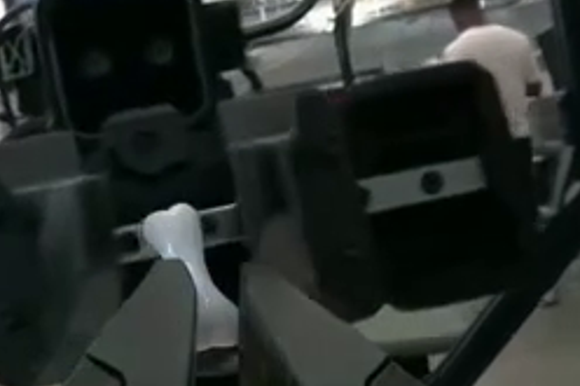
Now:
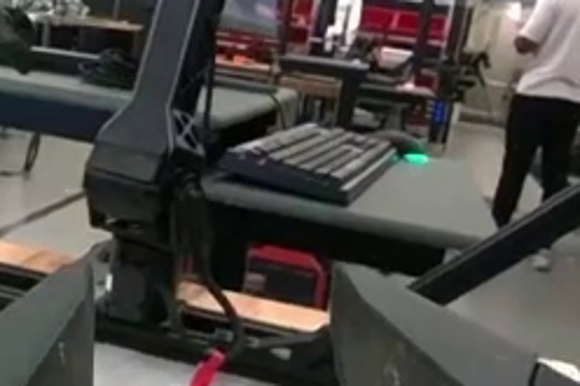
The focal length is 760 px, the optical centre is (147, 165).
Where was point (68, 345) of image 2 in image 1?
on the gripper
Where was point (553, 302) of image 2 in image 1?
[573, 333]
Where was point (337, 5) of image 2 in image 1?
hidden
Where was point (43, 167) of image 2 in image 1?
hidden
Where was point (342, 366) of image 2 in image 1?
on the gripper
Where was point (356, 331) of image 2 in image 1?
on the gripper
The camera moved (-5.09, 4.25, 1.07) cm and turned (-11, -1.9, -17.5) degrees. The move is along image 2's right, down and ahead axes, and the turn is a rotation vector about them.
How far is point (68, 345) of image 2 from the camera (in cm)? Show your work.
Same point in image 1: it moves with the camera, so can't triangulate
Depth: about 8.3 cm
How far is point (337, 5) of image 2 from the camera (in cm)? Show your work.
Same point in image 1: hidden, so can't triangulate
Depth: about 421.0 cm
